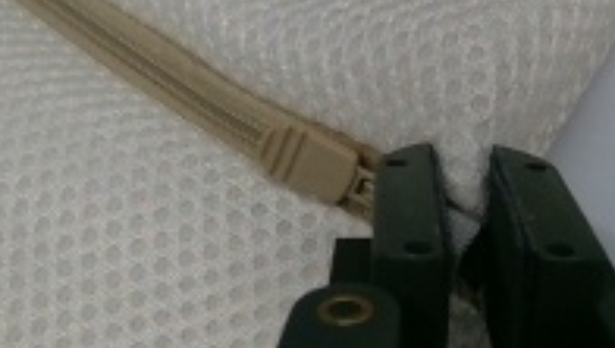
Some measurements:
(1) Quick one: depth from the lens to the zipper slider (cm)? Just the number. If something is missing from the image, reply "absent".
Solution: 12.0
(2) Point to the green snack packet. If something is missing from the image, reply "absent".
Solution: absent
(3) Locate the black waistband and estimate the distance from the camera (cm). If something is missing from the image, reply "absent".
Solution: absent
